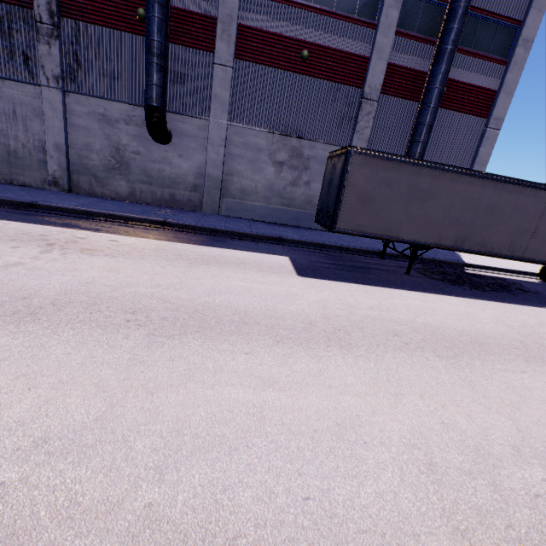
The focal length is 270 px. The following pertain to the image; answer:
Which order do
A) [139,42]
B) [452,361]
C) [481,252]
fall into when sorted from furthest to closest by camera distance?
[139,42], [481,252], [452,361]

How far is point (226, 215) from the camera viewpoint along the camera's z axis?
16359 millimetres

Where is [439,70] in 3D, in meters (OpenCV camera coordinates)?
(8.24, -10.01, 13.48)

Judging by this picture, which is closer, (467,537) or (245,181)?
(467,537)

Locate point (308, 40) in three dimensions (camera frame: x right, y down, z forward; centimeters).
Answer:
(182, -1193, 1401)

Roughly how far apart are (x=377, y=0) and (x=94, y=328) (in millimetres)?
19397

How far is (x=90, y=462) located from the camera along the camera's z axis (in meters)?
2.31

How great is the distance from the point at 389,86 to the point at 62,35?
54.2ft

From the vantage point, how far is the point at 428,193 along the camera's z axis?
955 cm

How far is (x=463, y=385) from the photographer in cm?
425

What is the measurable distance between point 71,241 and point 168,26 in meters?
10.8

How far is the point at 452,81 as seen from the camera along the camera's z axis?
1541cm

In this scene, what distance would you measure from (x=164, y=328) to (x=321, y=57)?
1627 centimetres

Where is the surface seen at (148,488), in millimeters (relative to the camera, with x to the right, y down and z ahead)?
(-1001, 1737, 2201)

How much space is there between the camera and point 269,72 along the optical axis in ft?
46.8

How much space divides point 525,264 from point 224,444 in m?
22.3

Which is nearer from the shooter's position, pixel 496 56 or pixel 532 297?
pixel 532 297

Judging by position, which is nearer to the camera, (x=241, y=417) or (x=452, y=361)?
(x=241, y=417)

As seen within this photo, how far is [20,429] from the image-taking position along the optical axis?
2.48 metres

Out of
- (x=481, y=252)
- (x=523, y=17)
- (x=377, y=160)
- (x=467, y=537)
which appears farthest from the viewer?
(x=523, y=17)

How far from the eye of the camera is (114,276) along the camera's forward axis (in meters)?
6.00

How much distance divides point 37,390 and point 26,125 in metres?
17.1

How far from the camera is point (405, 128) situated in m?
15.9
